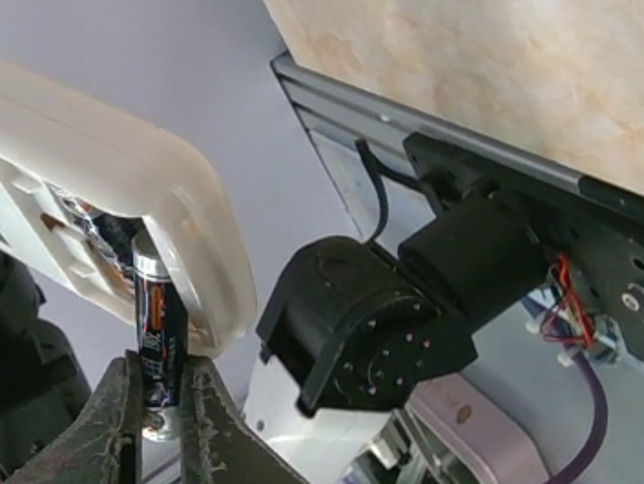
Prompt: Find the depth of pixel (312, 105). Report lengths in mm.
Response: That's 663 millimeters.

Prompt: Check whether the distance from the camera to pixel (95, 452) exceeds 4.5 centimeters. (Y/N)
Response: Y

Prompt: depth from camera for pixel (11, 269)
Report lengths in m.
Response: I'd say 0.278 meters.

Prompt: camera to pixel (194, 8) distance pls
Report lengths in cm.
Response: Close to 64.0 centimeters.

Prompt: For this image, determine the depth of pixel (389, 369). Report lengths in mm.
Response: Around 401 millimeters.

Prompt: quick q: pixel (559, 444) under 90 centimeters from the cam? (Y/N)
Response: Y

